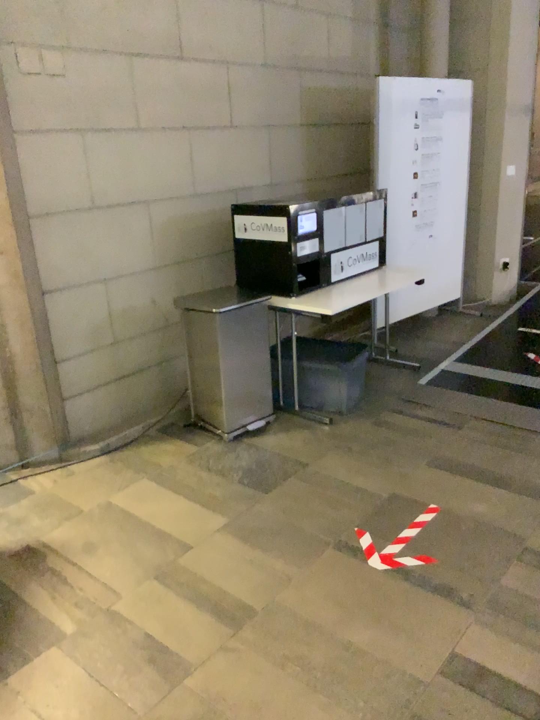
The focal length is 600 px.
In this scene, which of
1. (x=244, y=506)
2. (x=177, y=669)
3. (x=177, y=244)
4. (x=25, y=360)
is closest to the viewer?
(x=177, y=669)

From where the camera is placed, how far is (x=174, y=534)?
2.55 metres

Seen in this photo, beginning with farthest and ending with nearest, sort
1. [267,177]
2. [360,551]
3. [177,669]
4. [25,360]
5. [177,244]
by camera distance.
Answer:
[267,177] → [177,244] → [25,360] → [360,551] → [177,669]

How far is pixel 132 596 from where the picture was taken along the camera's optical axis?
7.23 feet

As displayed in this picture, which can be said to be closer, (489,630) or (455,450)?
(489,630)

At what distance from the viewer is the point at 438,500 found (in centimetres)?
268

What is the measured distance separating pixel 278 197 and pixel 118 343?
5.63 feet

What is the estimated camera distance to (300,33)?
437 cm

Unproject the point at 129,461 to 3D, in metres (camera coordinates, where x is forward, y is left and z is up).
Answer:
(3.19, 0.74, -0.58)

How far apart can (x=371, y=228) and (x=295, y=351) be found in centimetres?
99

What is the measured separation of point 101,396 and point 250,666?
2.06 metres

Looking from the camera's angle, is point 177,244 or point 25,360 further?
point 177,244

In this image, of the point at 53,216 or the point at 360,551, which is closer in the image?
the point at 360,551

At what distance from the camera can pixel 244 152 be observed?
4152 mm

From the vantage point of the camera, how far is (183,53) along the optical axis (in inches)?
141

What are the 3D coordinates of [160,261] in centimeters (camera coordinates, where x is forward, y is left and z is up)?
(372, 67, 56)

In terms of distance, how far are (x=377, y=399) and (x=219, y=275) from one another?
1.33 metres

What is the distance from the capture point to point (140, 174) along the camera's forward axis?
3506 mm

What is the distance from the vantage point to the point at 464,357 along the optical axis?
432 cm

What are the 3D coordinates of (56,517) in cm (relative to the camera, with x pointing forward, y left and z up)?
(272, 96, -75)

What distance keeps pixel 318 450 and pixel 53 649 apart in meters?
1.61

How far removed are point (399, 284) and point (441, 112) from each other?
6.11 ft

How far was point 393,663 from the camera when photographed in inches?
73.1
